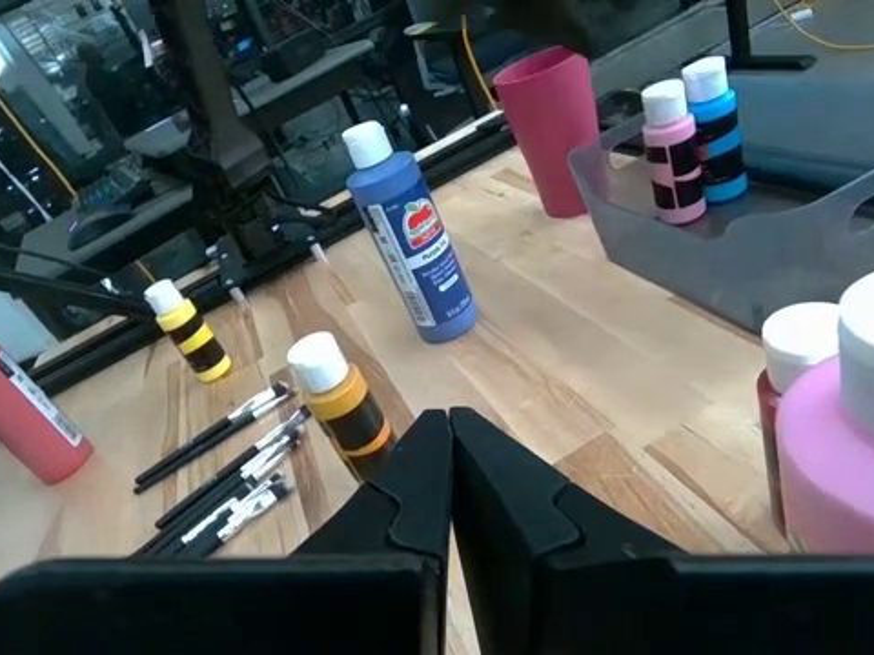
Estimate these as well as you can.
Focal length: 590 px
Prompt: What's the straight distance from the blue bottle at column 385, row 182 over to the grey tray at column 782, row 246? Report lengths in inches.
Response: It's about 8.9 inches.

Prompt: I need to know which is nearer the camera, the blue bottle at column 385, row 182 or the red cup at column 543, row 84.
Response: It looks like the blue bottle is nearer.

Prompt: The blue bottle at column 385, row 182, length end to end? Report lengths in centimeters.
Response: 16.7 centimeters.

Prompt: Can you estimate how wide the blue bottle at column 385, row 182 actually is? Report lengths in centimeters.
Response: Maybe 4.8 centimeters.

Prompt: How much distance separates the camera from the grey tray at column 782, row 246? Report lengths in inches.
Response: 11.3 inches.

